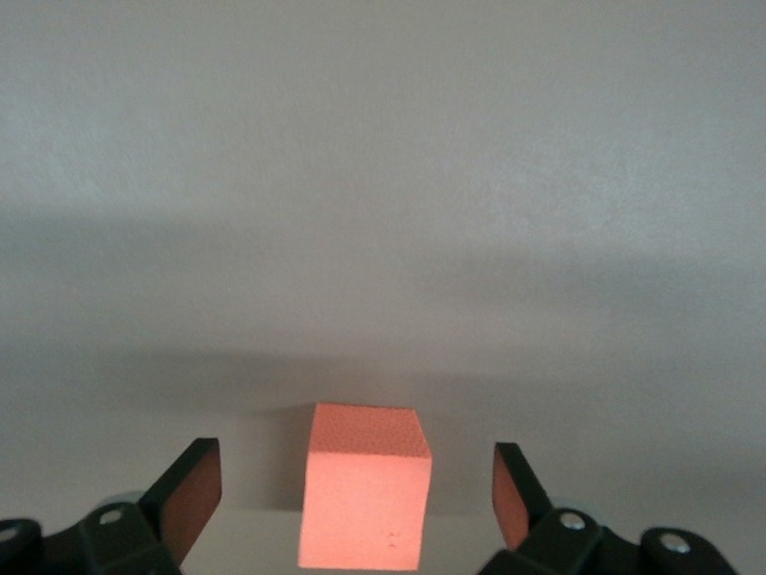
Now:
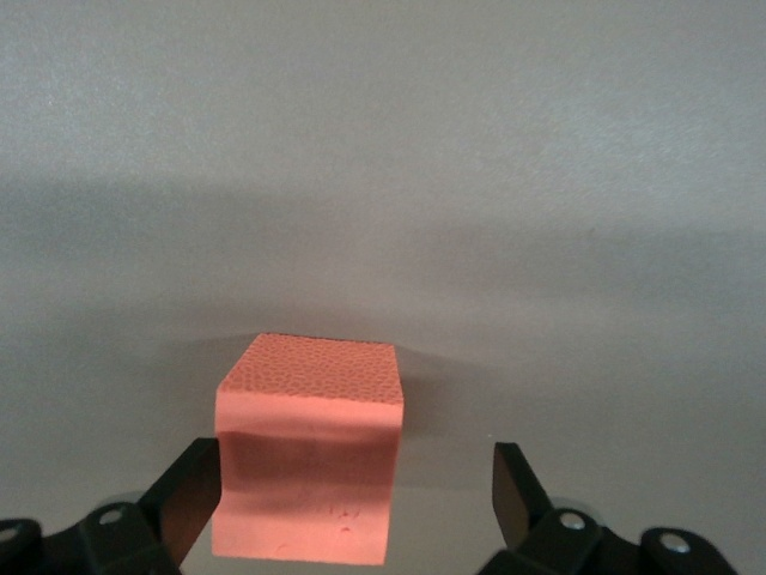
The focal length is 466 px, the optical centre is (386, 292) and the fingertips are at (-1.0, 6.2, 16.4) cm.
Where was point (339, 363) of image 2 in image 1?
[381, 427]
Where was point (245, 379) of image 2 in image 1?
[324, 442]
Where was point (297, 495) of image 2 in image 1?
[358, 522]
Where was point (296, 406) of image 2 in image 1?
[360, 461]
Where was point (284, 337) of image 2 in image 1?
[335, 406]
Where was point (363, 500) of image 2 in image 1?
[403, 524]
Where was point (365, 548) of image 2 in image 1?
[405, 558]
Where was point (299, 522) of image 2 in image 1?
[360, 541]
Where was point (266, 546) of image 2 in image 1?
[336, 559]
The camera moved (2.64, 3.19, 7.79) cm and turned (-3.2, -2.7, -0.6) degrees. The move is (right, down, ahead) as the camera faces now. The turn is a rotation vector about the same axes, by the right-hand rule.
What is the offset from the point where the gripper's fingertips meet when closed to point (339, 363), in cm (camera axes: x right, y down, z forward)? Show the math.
In image 1: (381, 427)
Lens distortion: small
Corrected for the turn = (381, 427) rotated by (3.2, 2.7, 0.6) degrees = (402, 399)
Disparity in x = 402 - 339 = 63 px
Pixels from centre = 402 - 386 = 16 px
Depth = (focal length * move right - pixels from centre * move ahead) / disparity = (466 * 2.64 - 16 * 7.79) / 63 = (1230.24 - 124.64) / 63 = 1105.6 / 63 = 17.5 cm
Right of the camera = (x - centre x) * depth / focal length = (339 - 386) * 17.5 / 466 = -1.8 cm
Down from the camera = (y - centre y) * depth / focal length = (363 - 292) * 17.5 / 466 = 2.7 cm
From the fingertips = (right, down, depth) - fingertips = (-1.8, 2.7, 17.5) - (-1.0, 6.2, 16.4) = (-0.8, -3.5, 1.1) cm
Would closing now pinch that exact spot? no
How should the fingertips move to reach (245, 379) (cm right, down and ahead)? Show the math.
In image 1: (324, 442)
Lens distortion: small
Corrected for the turn = (324, 442) rotated by (3.2, 2.7, 0.6) degrees = (346, 413)
Disparity in x = 346 - 245 = 101 px
Pixels from centre = 346 - 386 = -40 px
Depth = (focal length * move right - pixels from centre * move ahead) / disparity = (466 * 2.64 - (-40) * 7.79) / 101 = (1230.24 - (-311.6)) / 101 = 1541.84 / 101 = 15.3 cm
Right of the camera = (x - centre x) * depth / focal length = (245 - 386) * 15.3 / 466 = -4.6 cm
Down from the camera = (y - centre y) * depth / focal length = (379 - 292) * 15.3 / 466 = 2.9 cm
From the fingertips = (right, down, depth) - fingertips = (-4.6, 2.9, 15.3) - (-1.0, 6.2, 16.4) = (-3.6, -3.3, -1.1) cm
Would closing now pinch that exact spot? no
